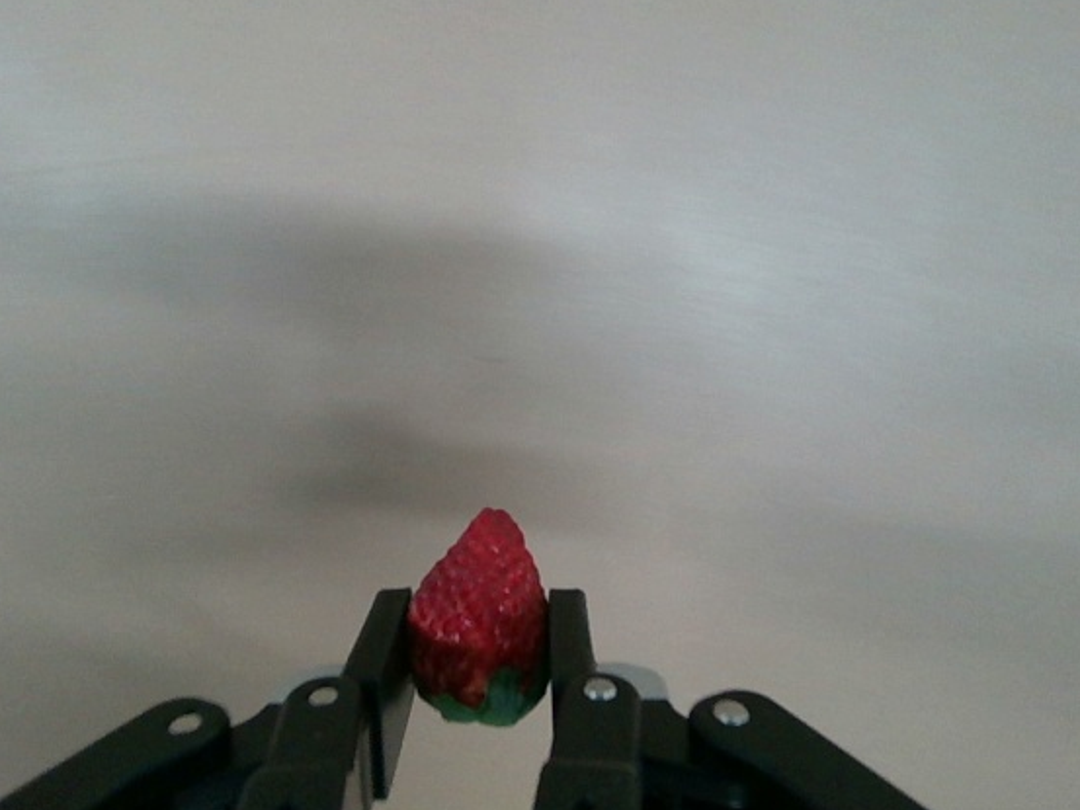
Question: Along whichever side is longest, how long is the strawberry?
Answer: Roughly 40 mm

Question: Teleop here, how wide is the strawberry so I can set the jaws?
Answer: Roughly 27 mm

